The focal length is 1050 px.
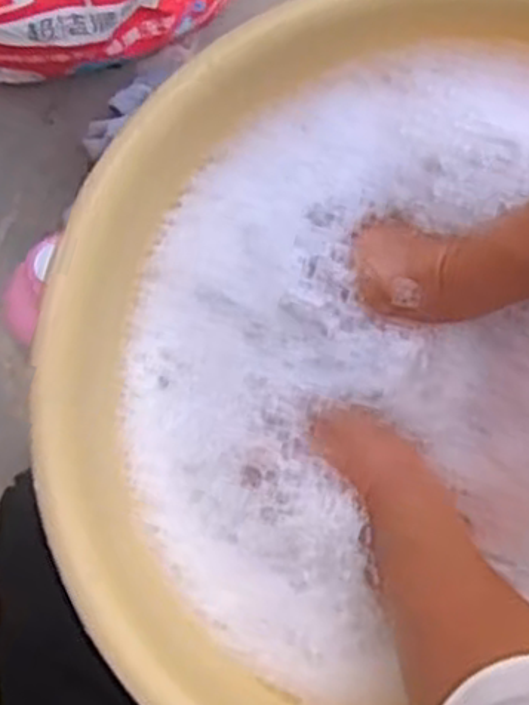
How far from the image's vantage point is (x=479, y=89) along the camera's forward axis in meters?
0.510

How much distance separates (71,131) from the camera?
3.569 ft

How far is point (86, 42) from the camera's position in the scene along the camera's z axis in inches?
37.85

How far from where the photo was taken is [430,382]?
0.525m

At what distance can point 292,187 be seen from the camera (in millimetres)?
520

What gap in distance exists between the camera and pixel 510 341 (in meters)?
0.520

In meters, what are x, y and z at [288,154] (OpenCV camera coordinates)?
(0.012, -0.100, 0.518)

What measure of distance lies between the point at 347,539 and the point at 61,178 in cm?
69.5

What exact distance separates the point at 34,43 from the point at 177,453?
566 millimetres

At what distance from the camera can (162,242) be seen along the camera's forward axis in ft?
1.723

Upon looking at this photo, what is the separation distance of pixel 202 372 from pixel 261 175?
0.335ft

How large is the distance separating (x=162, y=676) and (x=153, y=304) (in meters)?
0.171

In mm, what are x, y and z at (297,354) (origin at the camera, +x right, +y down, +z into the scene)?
(16, 0, 514)

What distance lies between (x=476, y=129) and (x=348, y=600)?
0.763ft

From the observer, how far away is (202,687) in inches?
18.13

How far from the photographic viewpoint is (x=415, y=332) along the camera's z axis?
0.520 m

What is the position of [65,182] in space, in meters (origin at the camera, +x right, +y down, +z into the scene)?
(-0.207, -0.179, 1.095)

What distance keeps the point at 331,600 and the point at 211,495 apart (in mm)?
75
